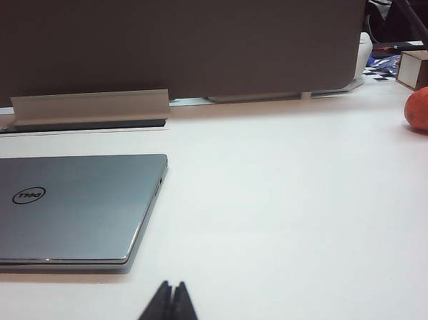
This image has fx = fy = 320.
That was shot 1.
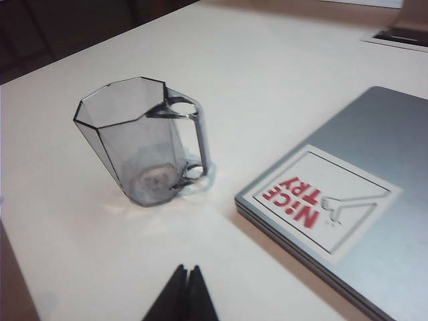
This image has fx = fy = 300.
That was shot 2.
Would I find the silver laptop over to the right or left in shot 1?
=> left
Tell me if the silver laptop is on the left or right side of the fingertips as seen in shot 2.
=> right
